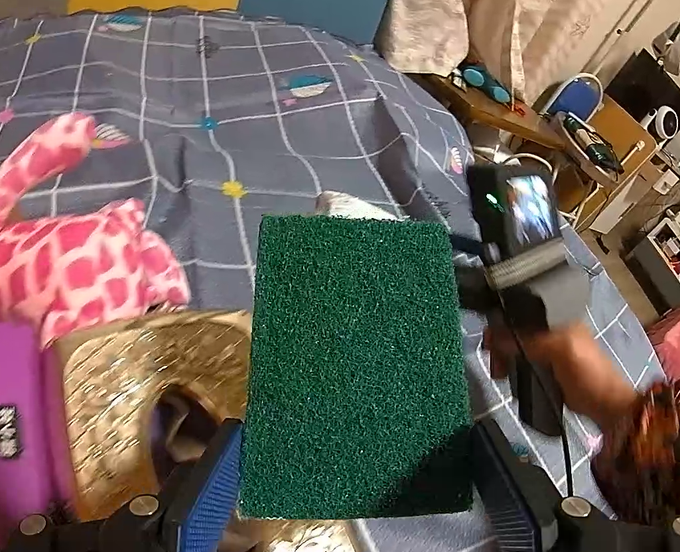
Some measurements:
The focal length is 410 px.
(1) What's the distance to the surface at x=296, y=508 from the camera position? Answer in m.
Solution: That's 0.10 m.
(2) Need to know if the surface at x=633, y=124 is further from the camera than the surface at x=477, y=406. Write 1 for yes and 0 for no.
Solution: 1
(3) Determine whether the surface at x=625, y=42 is positioned at a distance of less than 0.71 m from the camera. Write 1 for yes and 0 for no.
Solution: 0
